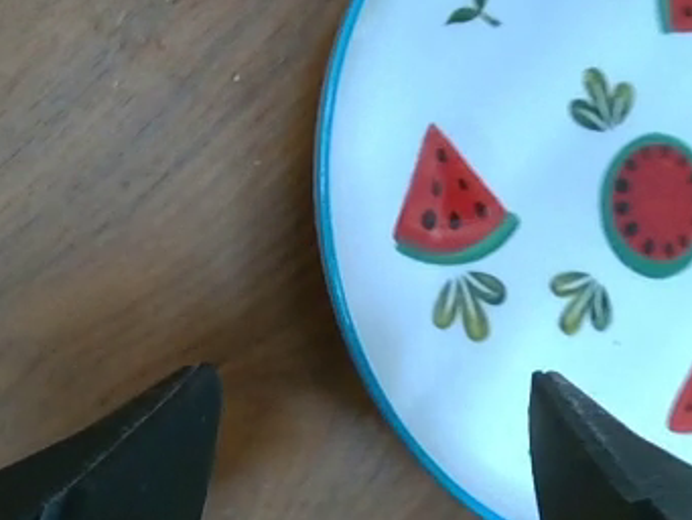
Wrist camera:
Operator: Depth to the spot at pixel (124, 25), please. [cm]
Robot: approx. 20.4 centimeters
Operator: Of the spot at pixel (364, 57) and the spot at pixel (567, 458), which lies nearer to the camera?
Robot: the spot at pixel (567, 458)
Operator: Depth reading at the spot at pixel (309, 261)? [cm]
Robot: approx. 21.9 centimeters
